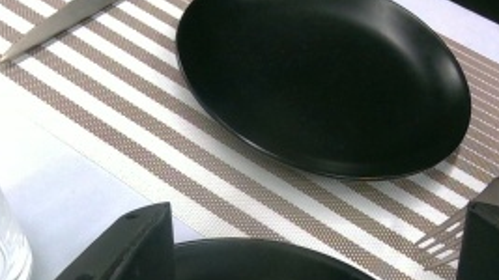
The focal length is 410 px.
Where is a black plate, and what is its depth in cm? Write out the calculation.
Position in the image: (322, 73)
Edges: (189, 7), (458, 142)
Size in pixels = sqrt((458 - 189)^2 + (142 - 7)^2) = 301 px
Real size ≈ 20.6 cm
Depth = focal length * real size / size in pixels = 410 * 20.6 / 301 = 28.1 cm
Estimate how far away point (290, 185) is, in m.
0.251
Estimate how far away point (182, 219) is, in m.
0.224
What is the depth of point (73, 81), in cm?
26.0
